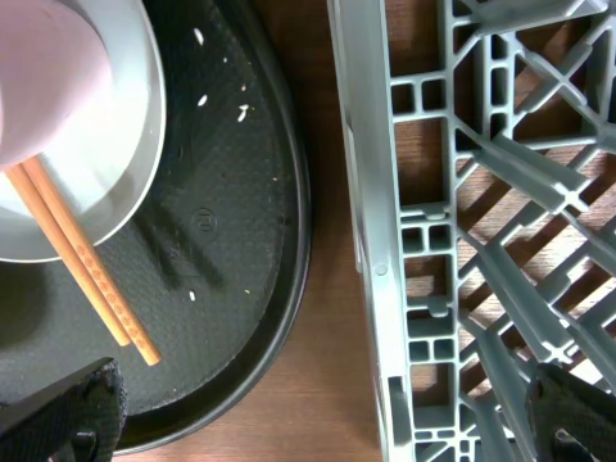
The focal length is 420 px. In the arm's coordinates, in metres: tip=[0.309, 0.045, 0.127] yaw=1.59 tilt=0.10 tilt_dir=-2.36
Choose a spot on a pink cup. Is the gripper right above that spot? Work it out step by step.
Pink cup: pixel (10, 62)
Going straight down, the gripper lands at: (338, 205)
Gap right in the image ≈ -0.098 m
Gap up in the image ≈ 0.069 m
Image right, in the arm's axes = (cos(yaw), sin(yaw)) = (cos(1.59), sin(1.59)) = (-0.019, 1.000)
Image up, in the arm's axes = (-sin(yaw), cos(yaw)) = (-1.000, -0.019)
Move = gap right * image right + gap up * image up = -0.098 * (-0.019, 1.000) + 0.069 * (-1.000, -0.019) = (-0.067, -0.099) m
Goal = tip + move = (0.309, 0.045) + (-0.067, -0.099) = (0.242, -0.054) m
Length of the move = sqrt((-0.067)^2 + (-0.099)^2) = 0.120 m
Lined up (within 0.02 m)? 0.120 >= 0.02, so no
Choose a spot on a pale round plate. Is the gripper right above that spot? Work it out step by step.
Pale round plate: pixel (102, 155)
Going straight down, the gripper lands at: (338, 205)
Gap right in the image ≈ -0.123 m
Gap up in the image ≈ 0.026 m
Image right, in the arm's axes = (cos(yaw), sin(yaw)) = (cos(1.59), sin(1.59)) = (-0.019, 1.000)
Image up, in the arm's axes = (-sin(yaw), cos(yaw)) = (-1.000, -0.019)
Move = gap right * image right + gap up * image up = -0.123 * (-0.019, 1.000) + 0.026 * (-1.000, -0.019) = (-0.024, -0.123) m
Goal = tip + move = (0.309, 0.045) + (-0.024, -0.123) = (0.285, -0.078) m
Length of the move = sqrt((-0.024)^2 + (-0.123)^2) = 0.125 m
Lined up (within 0.02 m)? 0.125 >= 0.02, so no
